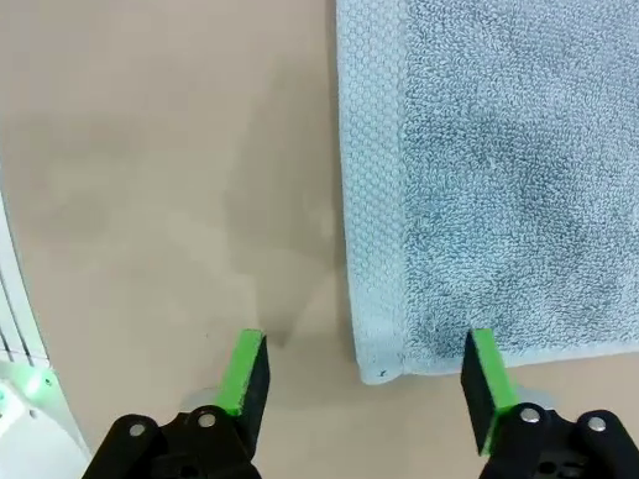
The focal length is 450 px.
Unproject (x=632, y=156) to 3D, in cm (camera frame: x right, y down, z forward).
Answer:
(10.4, -2.8, 12.3)

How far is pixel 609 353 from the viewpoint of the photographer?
15.3cm

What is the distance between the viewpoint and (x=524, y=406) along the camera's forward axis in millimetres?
96

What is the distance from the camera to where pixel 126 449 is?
0.085m

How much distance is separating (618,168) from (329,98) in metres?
0.098

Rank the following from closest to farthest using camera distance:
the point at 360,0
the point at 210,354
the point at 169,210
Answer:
the point at 360,0 → the point at 169,210 → the point at 210,354

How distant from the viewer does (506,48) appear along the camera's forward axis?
0.115m

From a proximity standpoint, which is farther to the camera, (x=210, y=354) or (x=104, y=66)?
(x=210, y=354)

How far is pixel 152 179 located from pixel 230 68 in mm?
44

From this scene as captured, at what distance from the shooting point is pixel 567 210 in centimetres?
13.2

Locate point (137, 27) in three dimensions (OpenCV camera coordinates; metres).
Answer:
(-0.057, -0.065, 0.121)

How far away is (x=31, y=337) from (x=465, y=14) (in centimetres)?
41.9

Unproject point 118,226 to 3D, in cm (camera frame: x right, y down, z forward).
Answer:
(-7.1, -0.4, 14.7)

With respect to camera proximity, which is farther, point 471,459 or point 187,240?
point 471,459

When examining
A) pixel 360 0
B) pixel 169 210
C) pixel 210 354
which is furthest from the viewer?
pixel 210 354

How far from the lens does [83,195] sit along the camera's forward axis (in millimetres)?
144

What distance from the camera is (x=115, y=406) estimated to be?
18.2 centimetres

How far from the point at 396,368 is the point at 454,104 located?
95mm

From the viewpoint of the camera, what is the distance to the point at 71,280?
158 millimetres

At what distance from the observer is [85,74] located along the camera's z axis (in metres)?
0.127

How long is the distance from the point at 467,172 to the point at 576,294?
0.065 m
